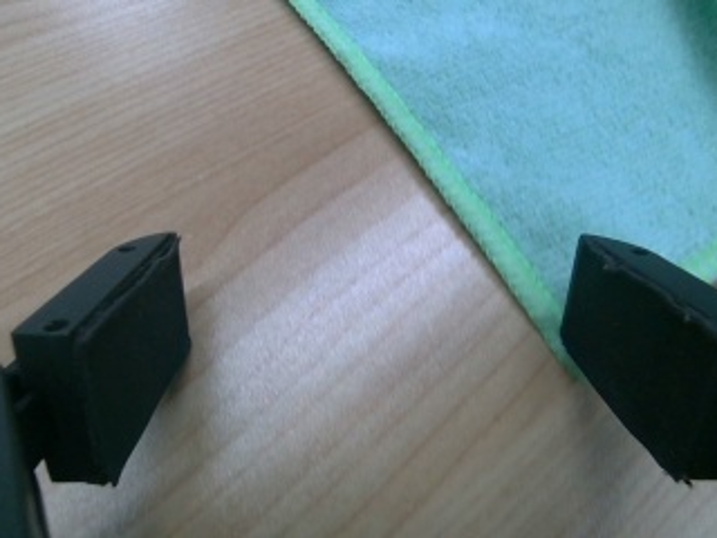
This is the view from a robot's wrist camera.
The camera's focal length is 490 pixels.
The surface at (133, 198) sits 4.5 inches from the camera.
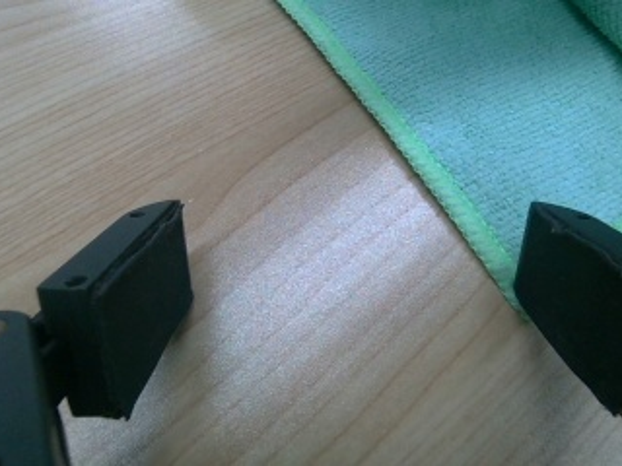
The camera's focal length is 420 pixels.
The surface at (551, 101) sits 4.6 inches from the camera.
